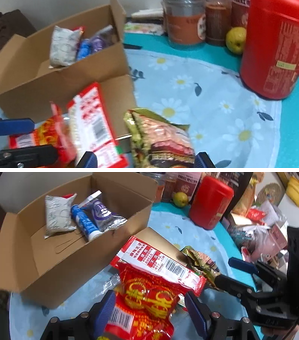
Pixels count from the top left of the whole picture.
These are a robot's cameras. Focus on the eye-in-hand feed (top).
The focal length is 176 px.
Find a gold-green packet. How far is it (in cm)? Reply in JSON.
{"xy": [163, 154], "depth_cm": 14.2}
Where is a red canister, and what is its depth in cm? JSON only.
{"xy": [277, 40], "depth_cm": 15.4}
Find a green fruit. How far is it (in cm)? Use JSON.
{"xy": [236, 40], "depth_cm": 27.8}
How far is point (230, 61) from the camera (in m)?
0.291
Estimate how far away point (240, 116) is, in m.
0.206
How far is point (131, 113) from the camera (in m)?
0.173
